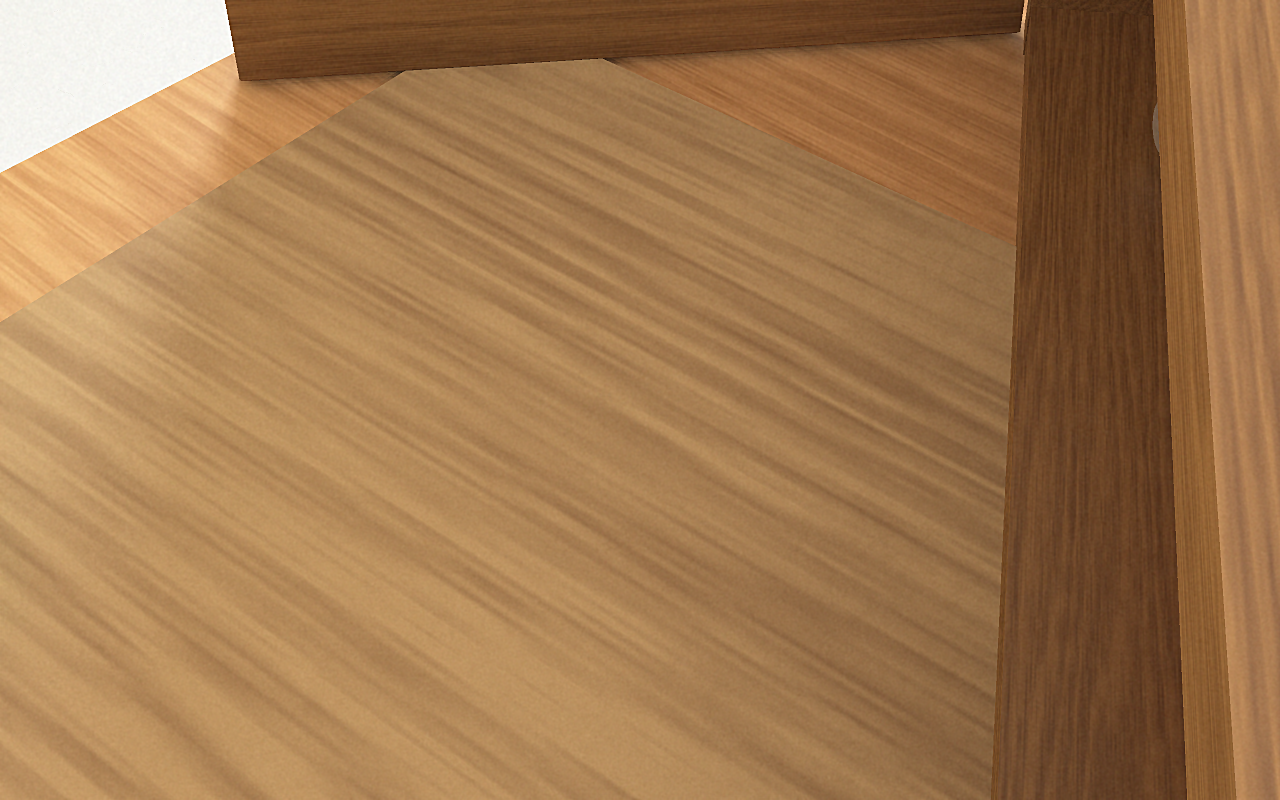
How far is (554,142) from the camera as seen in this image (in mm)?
559

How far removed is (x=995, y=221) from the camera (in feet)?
1.75

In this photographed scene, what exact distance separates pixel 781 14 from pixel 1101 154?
11.4cm

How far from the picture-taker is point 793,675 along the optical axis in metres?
0.41

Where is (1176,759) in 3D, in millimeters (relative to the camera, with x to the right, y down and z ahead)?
(106, 71, 379)

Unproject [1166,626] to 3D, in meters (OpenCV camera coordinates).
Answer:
(0.111, 0.048, 0.404)

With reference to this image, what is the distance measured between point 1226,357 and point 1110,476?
0.27 m

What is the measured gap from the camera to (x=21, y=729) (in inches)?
16.02

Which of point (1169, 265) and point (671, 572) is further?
point (671, 572)

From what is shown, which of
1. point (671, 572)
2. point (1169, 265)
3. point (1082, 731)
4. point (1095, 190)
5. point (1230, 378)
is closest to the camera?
point (1230, 378)

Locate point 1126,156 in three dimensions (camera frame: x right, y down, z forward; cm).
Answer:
(13.4, -6.7, 52.6)

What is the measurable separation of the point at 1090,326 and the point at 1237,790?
0.34m

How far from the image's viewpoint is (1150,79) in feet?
1.81

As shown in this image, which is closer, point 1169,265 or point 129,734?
point 1169,265

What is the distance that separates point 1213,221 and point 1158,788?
0.696 feet

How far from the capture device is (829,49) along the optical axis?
1.961ft

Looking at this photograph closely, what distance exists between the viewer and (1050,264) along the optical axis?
0.49 m

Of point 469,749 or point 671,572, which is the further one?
point 671,572

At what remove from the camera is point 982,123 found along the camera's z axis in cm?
56.8

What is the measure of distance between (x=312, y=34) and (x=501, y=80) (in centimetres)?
5.8

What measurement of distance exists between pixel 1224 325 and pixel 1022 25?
0.45 metres

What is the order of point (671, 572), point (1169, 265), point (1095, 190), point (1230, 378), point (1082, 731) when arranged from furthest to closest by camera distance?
point (1095, 190) → point (671, 572) → point (1082, 731) → point (1169, 265) → point (1230, 378)

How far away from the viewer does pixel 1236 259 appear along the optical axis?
18.5cm
